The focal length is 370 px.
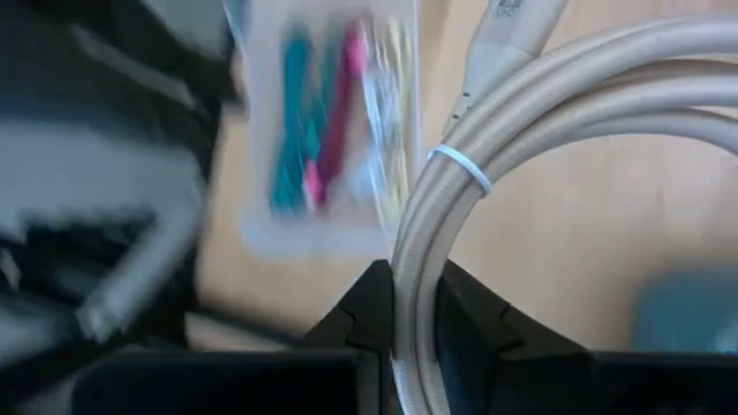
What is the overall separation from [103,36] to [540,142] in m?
0.474

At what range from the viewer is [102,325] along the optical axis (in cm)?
29.1

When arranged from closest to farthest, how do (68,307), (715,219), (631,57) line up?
1. (631,57)
2. (715,219)
3. (68,307)

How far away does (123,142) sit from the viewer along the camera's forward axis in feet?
1.295

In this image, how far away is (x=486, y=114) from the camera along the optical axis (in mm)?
81

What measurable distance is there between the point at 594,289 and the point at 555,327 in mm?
45

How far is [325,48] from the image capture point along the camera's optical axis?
336 mm

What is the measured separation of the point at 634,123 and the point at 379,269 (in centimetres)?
6.9

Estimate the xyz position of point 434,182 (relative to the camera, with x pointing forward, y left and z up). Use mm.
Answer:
(85, -14, 6)

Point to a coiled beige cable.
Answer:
(542,110)

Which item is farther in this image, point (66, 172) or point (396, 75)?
point (66, 172)

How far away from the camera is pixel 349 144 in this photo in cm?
33.1

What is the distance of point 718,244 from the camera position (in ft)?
0.930

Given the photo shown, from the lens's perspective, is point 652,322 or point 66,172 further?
point 66,172

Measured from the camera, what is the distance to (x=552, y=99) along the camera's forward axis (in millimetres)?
78

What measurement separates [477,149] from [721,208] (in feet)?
1.039

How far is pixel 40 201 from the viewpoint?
42.6 centimetres

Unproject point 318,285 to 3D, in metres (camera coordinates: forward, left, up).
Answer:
(0.354, 0.049, -0.071)
